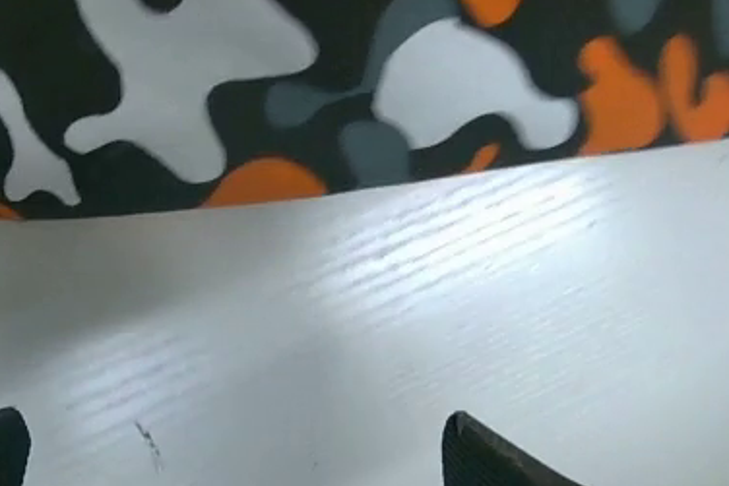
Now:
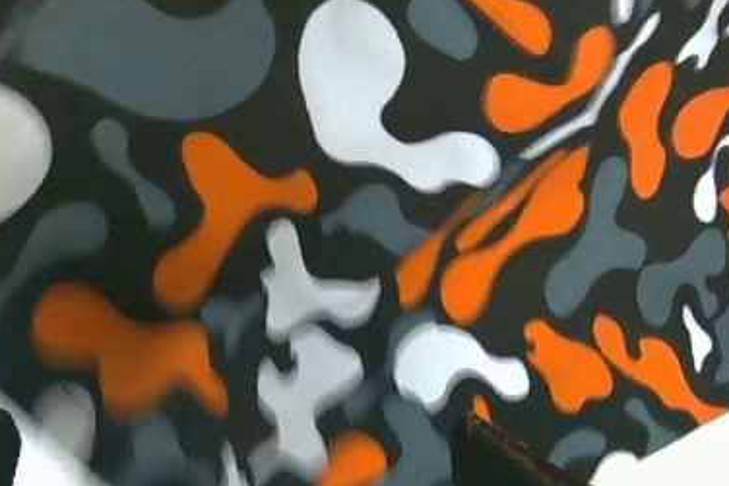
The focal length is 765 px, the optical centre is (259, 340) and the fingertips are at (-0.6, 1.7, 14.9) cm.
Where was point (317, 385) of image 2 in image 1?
[217, 48]
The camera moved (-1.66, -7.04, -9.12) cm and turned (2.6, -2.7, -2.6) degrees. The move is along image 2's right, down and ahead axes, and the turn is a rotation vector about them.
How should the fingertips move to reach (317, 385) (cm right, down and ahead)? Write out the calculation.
Match in image 1: (217, 48)
Lens distortion: small
With the camera's turn undone = (217, 48) rotated by (-2.6, 2.7, 2.6) degrees = (266, 87)
Parallax in y = 87 - 385 = -298 px
Pixels from centre = 87 - 340 = -253 px
Depth = (focal length * move down - pixels from centre * move ahead) / parallax = (765 * (-7.04) - (-253) * (-9.12)) / (-298) = (-5385.6 - 2307.36) / (-298) = -7692.96 / (-298) = 25.8 cm
Right of the camera = (x - centre x) * depth / focal length = (317 - 259) * 25.8 / 765 = 2.0 cm
Down from the camera = (y - centre y) * depth / focal length = (385 - 340) * 25.8 / 765 = 1.5 cm
Offset = (right, down, depth) - fingertips = (2.0, 1.5, 25.8) - (-0.6, 1.7, 14.9) = (2.6, -0.2, 10.9) cm
Between the fingers? no
